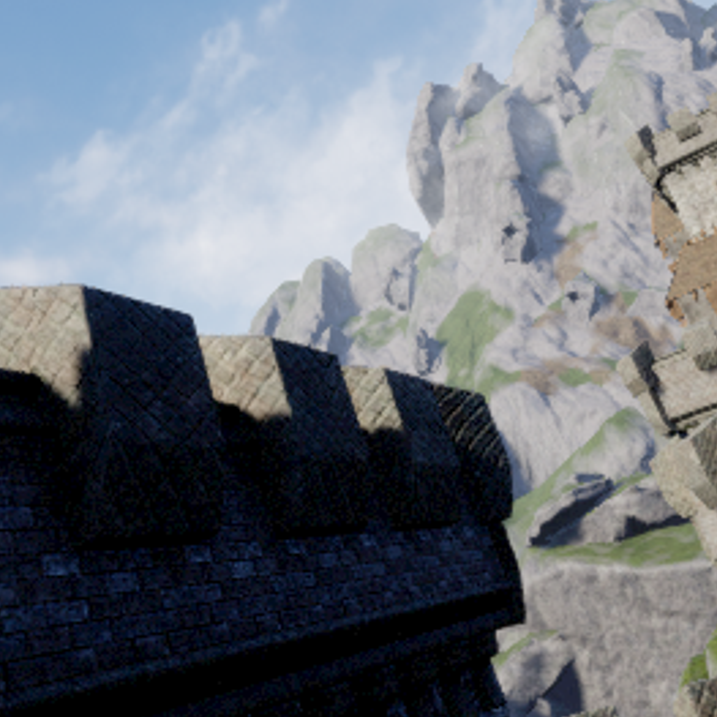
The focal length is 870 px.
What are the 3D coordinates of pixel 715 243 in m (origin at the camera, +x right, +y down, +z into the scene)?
(20.69, -7.13, 55.07)

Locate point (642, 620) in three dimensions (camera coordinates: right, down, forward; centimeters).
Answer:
(2284, 2138, 8007)

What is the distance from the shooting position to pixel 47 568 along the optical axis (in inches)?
219

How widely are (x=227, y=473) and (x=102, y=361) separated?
7.02 feet

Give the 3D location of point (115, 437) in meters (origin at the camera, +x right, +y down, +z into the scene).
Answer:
(-1.68, 0.53, 5.84)

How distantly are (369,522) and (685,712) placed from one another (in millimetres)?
15757

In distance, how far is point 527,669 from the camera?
84.1 meters

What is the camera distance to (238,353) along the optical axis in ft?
27.9

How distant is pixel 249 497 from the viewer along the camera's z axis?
7.95 metres

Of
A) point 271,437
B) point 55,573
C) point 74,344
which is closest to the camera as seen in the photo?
point 55,573

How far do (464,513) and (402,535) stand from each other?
2203 millimetres

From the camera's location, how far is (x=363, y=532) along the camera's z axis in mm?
9623

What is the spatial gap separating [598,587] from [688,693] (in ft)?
209

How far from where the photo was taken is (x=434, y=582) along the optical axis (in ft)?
35.1

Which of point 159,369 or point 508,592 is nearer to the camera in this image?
point 159,369

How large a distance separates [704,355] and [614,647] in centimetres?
4664

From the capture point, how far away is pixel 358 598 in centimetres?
898

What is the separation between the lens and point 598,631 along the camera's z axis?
83.1m

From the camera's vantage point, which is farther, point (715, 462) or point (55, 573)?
point (715, 462)

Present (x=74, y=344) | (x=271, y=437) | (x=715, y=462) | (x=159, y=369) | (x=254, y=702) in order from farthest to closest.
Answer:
(x=715, y=462) > (x=271, y=437) > (x=254, y=702) > (x=159, y=369) > (x=74, y=344)

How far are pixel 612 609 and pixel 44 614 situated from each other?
271 feet

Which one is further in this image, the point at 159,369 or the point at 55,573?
the point at 159,369

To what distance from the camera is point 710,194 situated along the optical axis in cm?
5637
